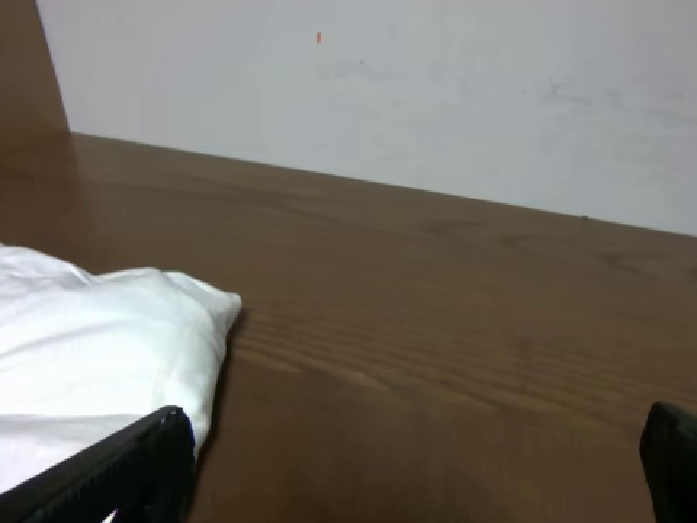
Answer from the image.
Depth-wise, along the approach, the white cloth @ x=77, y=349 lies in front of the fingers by 13 cm.
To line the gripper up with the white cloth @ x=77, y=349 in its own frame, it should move 18 cm to the left and 8 cm down.
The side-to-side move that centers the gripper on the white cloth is 18 cm to the left.
